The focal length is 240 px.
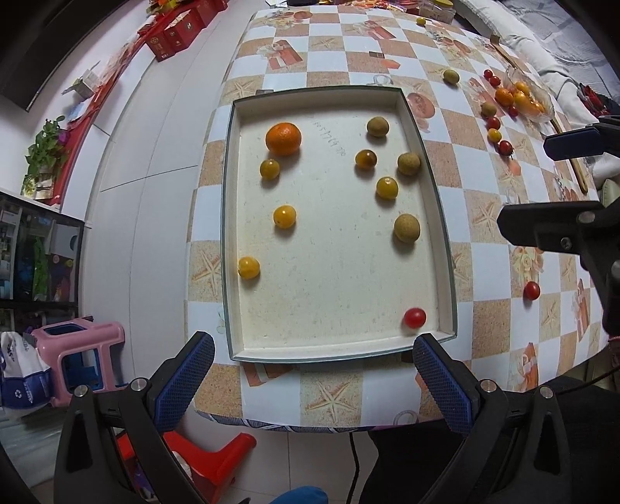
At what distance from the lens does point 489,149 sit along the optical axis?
236mm

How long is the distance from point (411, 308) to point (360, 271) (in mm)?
63

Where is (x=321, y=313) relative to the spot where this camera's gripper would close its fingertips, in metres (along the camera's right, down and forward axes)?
(0.009, 0.012, 0.094)

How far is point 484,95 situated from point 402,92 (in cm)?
20.3

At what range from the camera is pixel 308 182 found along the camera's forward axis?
9.45 inches

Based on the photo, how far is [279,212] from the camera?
8.63 inches

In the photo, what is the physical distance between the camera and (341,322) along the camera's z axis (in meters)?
0.223

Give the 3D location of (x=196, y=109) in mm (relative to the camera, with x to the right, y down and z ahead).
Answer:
(-597, -801, 936)

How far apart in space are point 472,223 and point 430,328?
0.427 ft

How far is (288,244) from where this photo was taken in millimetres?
234

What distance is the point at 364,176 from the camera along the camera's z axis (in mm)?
238

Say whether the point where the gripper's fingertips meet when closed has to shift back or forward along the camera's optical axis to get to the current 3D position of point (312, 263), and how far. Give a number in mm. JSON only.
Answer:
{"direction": "forward", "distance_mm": 100}

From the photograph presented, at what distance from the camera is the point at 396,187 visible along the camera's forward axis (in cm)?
22.0

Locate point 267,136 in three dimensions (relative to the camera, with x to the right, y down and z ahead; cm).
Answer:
(-4.6, -13.2, 22.0)

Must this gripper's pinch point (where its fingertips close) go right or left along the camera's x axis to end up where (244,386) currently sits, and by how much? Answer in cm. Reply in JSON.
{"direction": "left", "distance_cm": 7.0}

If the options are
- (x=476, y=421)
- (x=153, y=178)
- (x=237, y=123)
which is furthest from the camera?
(x=153, y=178)

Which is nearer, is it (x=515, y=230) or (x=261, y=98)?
(x=515, y=230)

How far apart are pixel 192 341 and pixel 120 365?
1230mm

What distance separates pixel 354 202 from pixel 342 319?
11.7cm

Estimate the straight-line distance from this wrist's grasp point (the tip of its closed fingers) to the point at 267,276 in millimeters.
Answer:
113

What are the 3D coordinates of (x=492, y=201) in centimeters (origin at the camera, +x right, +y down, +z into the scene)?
(22.5, -7.8, 22.8)

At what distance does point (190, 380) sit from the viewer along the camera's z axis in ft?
0.262

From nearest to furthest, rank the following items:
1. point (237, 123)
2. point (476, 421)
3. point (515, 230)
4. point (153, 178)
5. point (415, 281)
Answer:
point (476, 421), point (515, 230), point (415, 281), point (237, 123), point (153, 178)

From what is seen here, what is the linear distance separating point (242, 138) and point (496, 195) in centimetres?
32.7

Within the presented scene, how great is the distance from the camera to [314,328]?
0.734ft

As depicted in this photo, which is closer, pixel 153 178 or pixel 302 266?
pixel 302 266

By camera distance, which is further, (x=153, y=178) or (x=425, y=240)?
(x=153, y=178)
